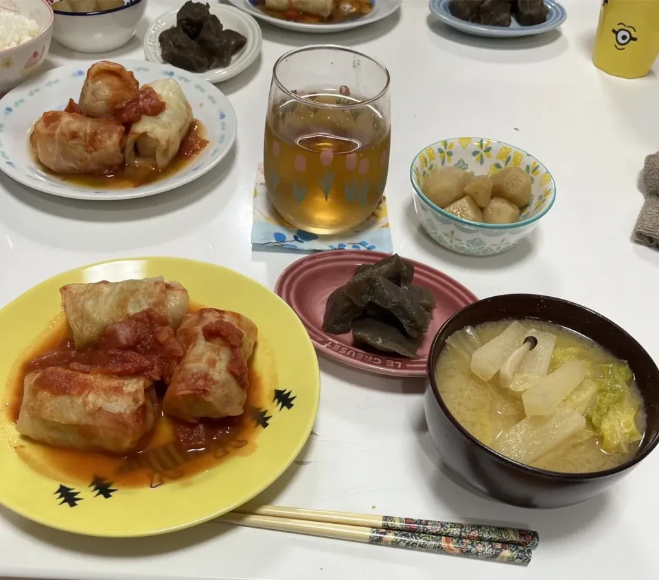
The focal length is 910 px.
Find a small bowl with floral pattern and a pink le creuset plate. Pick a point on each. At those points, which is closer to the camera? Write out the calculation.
Small bowl with floral pattern: pixel (477, 166), depth ≈ 64.8 cm
Pink le creuset plate: pixel (335, 274), depth ≈ 57.7 cm
Comparison: 57.7 < 64.8
Answer: pink le creuset plate
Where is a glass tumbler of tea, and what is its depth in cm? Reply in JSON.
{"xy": [327, 138], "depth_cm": 57.6}
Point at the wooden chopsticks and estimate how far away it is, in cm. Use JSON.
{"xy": [395, 533], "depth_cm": 45.6}
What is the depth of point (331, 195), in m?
0.583
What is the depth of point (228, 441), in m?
0.473
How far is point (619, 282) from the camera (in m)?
0.606
